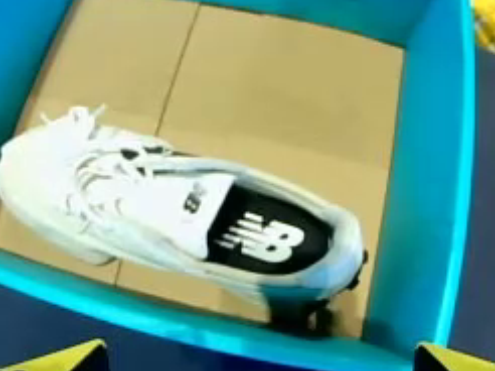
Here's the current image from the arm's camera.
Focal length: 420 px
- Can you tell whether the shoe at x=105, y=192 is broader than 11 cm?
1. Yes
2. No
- 2
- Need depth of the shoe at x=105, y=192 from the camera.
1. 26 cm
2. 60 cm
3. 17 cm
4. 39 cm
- 1
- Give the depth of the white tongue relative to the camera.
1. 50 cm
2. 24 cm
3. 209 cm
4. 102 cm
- 2
